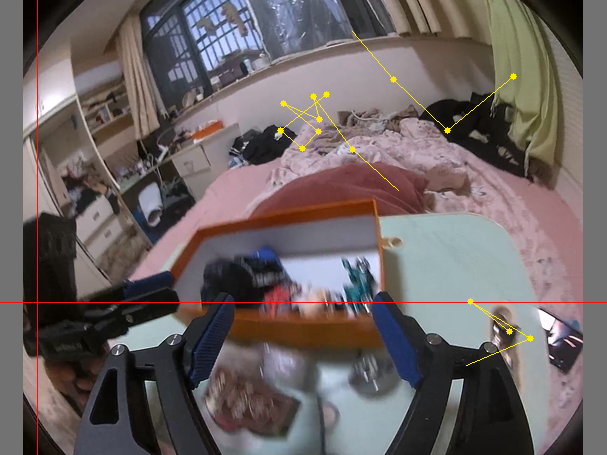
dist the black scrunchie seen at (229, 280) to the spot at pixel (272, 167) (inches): 41.9
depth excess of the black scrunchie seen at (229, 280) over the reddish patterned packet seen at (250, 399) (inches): 2.5
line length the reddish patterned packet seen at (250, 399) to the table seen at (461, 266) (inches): 9.2
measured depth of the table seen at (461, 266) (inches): 7.3
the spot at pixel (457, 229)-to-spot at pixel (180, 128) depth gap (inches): 53.5
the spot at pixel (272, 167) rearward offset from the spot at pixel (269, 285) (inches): 37.2
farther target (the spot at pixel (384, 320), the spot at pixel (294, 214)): spot at pixel (294, 214)
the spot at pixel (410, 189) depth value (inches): 13.7
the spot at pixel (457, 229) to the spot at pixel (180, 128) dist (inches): 84.2
